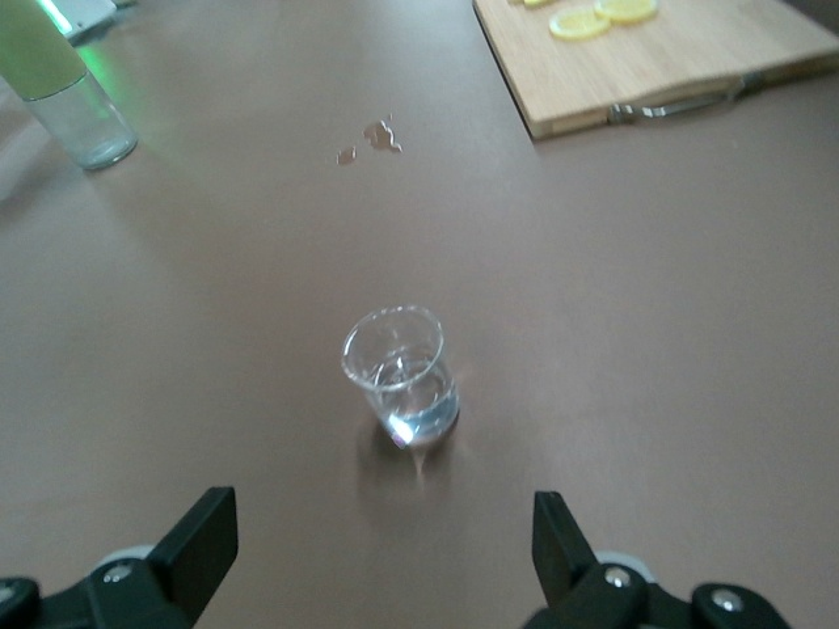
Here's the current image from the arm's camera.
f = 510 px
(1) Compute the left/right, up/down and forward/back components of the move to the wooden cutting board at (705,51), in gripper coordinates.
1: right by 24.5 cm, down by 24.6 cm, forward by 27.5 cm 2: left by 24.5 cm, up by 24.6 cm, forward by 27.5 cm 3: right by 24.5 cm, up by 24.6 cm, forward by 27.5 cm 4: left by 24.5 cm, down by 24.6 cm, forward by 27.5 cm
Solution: 3
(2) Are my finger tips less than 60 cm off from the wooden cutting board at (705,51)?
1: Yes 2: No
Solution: 1
